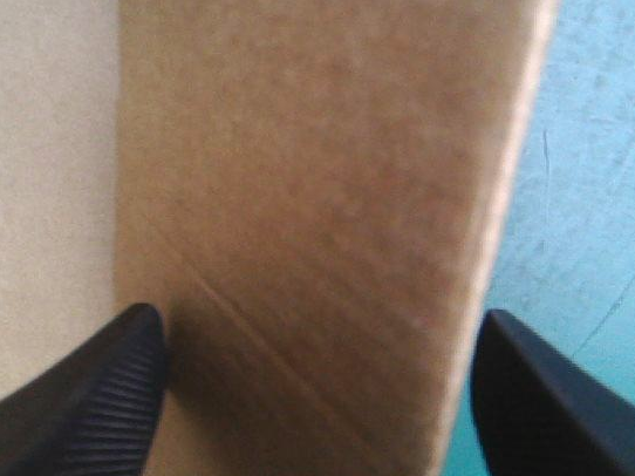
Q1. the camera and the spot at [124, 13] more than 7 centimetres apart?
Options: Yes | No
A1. Yes

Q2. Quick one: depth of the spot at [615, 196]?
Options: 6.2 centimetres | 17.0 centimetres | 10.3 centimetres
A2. 17.0 centimetres

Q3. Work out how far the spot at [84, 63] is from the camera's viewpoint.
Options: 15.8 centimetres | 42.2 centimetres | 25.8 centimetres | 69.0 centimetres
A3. 15.8 centimetres

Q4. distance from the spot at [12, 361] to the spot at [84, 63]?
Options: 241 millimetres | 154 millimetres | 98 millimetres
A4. 98 millimetres

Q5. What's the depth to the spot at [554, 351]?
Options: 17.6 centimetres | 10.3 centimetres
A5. 10.3 centimetres

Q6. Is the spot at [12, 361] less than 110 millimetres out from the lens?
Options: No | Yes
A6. No

